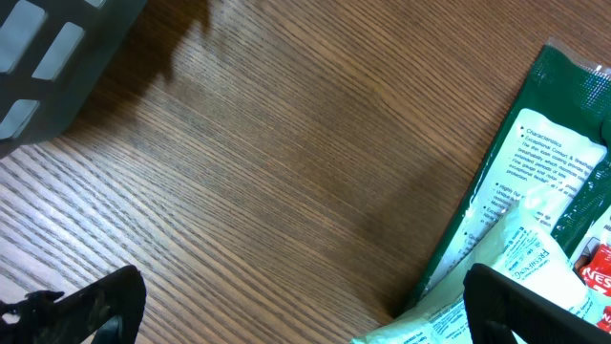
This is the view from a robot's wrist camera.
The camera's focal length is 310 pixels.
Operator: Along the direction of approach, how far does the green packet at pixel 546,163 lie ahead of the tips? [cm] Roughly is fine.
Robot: 9 cm in the pointing direction.
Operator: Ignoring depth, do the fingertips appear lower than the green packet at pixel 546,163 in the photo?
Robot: Yes.
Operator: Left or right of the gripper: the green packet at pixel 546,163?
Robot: Going by the photo, right.
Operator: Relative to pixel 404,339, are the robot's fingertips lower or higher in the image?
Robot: The robot's fingertips are higher in the image.
